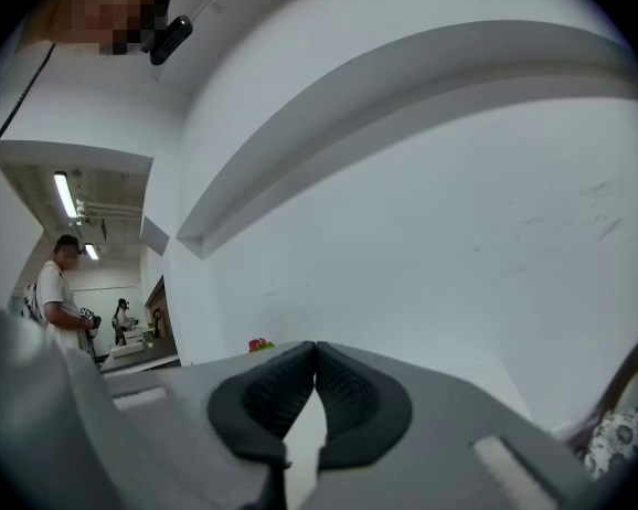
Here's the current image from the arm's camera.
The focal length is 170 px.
larger camera distance point (365,328) or point (232,184) - Point (232,184)
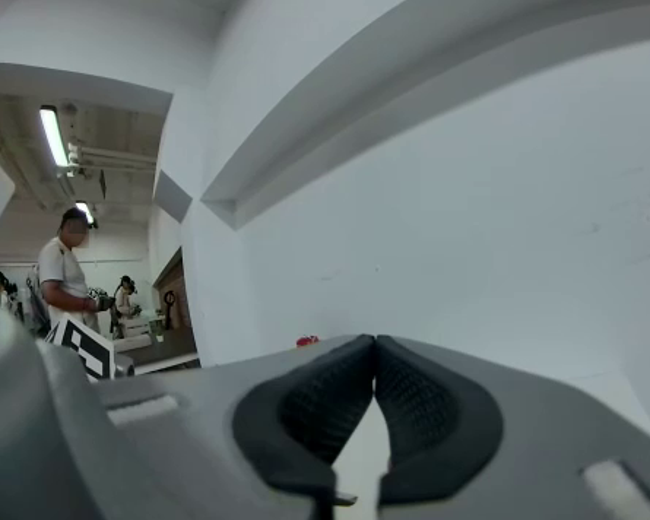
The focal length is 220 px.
larger camera distance point (335,97) or point (447,111) - Point (335,97)
